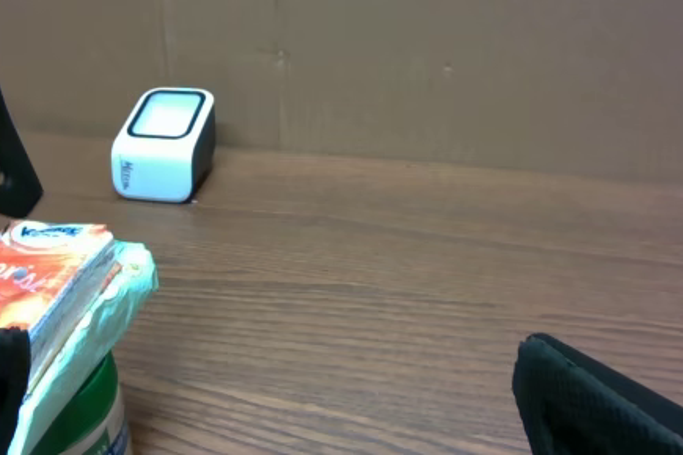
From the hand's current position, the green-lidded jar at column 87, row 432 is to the left.
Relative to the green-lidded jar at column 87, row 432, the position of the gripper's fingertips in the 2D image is higher.
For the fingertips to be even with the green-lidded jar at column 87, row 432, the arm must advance 3.0 inches.
